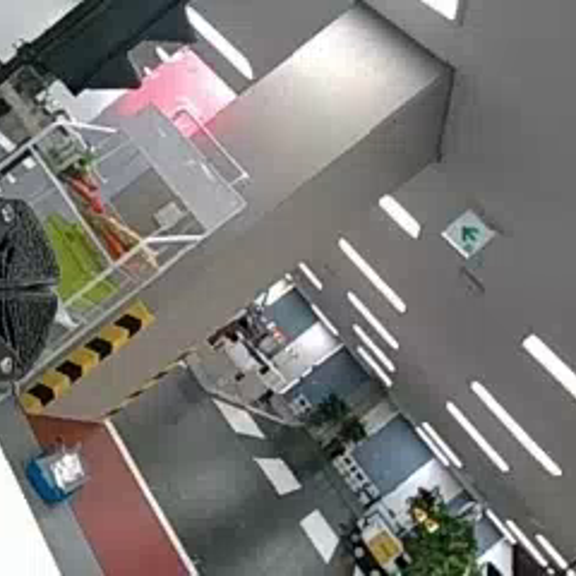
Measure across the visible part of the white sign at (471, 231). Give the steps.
Physical size ≈ 23.8 cm
Opposite edges: (455, 248), (482, 221)
Apparent size = √((482 − 455)² + (248 − 221)²) = 38 px
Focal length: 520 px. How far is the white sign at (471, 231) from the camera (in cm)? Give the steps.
Depth = focal length × physical size / apparent size = 520 × 23.8 / 38 = 325.7 cm
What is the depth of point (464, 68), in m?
2.46
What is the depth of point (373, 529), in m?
8.30
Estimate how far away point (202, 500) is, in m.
4.05
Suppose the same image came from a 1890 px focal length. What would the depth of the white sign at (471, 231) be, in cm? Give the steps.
Depth = focal length × physical size / apparent size = 1890 × 23.8 / 38 = 1183.7 cm
